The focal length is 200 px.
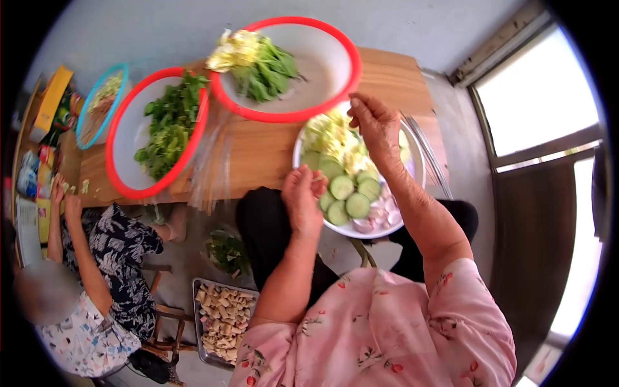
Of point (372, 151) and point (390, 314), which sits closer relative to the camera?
point (390, 314)

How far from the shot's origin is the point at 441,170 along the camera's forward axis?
509mm

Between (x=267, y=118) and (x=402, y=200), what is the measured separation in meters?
0.30

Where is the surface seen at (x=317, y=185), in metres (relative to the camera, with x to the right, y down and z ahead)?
(0.024, -0.014, 0.387)

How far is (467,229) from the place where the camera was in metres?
0.39

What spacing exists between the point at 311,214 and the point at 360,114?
0.18 m

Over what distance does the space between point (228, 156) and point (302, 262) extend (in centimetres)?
33.8

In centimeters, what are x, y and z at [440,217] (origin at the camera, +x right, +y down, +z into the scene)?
(21.3, 3.9, 25.7)

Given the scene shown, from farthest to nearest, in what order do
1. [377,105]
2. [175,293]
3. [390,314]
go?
[175,293] > [377,105] > [390,314]

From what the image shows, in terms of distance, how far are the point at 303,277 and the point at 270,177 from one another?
0.27 m

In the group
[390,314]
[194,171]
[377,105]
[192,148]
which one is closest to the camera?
[390,314]

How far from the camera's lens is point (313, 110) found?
0.39 meters

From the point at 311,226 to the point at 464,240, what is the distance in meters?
0.27

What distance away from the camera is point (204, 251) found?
0.74 metres

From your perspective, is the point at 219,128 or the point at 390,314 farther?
the point at 219,128

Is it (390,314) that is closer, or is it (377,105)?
(390,314)

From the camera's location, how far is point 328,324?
25.3cm

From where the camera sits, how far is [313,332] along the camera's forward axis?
24.0 cm

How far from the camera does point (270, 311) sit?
0.30 meters

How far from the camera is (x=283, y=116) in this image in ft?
1.28

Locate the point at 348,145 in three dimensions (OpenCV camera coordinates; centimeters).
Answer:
(10.9, -11.9, 48.5)

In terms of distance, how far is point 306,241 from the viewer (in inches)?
12.78

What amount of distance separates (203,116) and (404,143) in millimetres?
519
